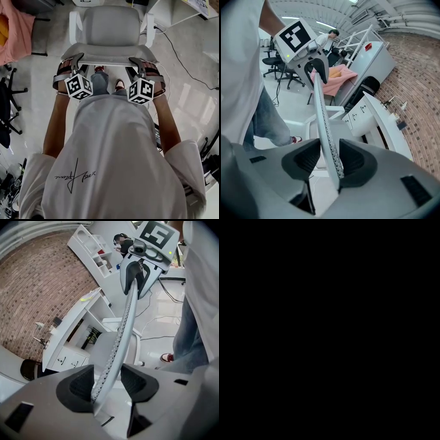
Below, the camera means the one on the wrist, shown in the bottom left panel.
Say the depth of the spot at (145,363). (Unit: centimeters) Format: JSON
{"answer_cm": 70.9}
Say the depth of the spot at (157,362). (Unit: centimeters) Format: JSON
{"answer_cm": 63.8}
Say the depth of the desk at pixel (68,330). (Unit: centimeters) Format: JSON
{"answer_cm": 59.9}
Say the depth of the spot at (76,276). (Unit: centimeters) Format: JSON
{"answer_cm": 99.2}
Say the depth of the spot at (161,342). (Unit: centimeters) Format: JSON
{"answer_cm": 73.7}
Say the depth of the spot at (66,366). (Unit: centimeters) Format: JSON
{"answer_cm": 63.5}
